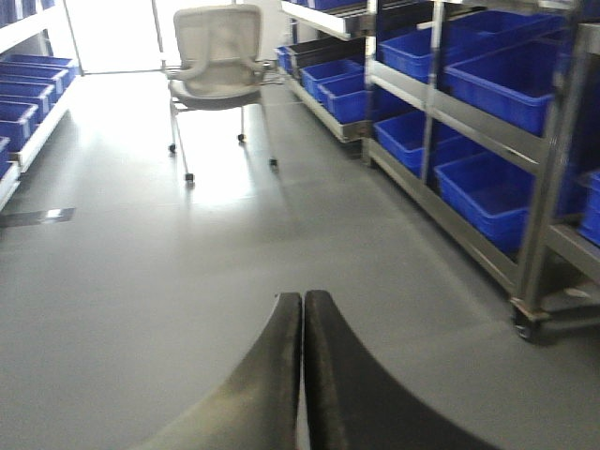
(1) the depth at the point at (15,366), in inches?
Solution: 54.8 in from the camera.
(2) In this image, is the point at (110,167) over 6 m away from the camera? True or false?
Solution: false
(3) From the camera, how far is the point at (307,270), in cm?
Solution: The camera is 176.0 cm from the point at (307,270).
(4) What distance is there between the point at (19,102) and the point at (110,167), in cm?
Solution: Around 56.7 cm, point to point.
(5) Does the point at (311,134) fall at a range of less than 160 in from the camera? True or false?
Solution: true
